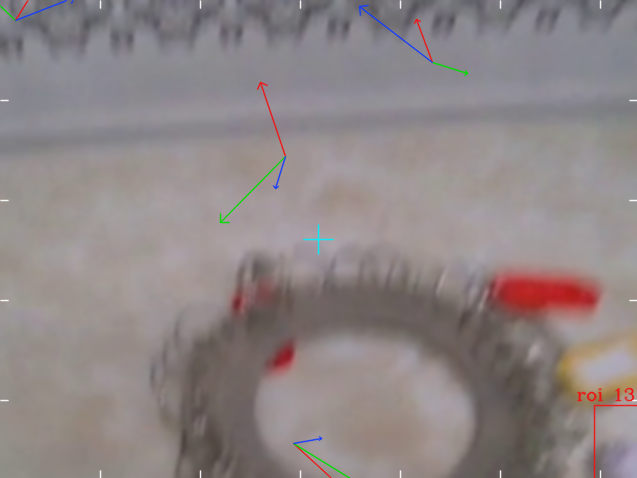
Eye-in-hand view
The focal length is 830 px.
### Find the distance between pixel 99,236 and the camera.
About 15.4 inches.

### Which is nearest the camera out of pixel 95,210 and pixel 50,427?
Pixel 50,427.

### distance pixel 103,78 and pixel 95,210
About 3.9 inches.

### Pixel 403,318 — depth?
About 14.1 inches.

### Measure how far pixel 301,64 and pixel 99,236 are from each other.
About 6.5 inches.

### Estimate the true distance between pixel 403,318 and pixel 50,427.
About 6.1 inches.

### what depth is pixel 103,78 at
About 18.5 inches.

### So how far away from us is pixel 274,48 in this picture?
About 18.8 inches.

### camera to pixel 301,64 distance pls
About 19.1 inches.

